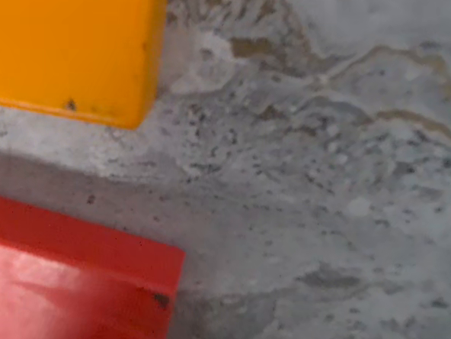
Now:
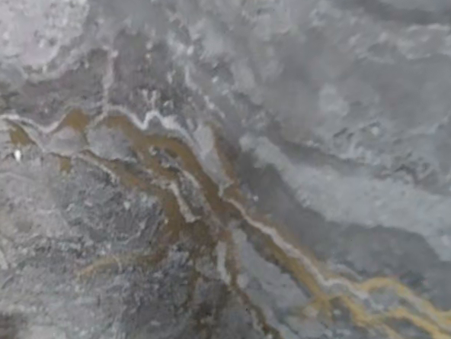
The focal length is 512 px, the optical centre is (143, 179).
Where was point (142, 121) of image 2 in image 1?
out of view
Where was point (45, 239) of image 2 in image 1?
out of view
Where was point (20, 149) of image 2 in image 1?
out of view
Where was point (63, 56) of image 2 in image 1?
out of view
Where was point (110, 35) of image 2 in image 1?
out of view
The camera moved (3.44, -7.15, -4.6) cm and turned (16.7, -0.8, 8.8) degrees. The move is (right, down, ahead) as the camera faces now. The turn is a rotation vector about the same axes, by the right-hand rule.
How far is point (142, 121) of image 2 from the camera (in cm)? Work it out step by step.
Same point in image 1: out of view, so can't triangulate
Depth by eye ≈ 12.1 cm
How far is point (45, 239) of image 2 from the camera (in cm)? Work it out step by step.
Same point in image 1: out of view, so can't triangulate
Depth by eye ≈ 12.7 cm
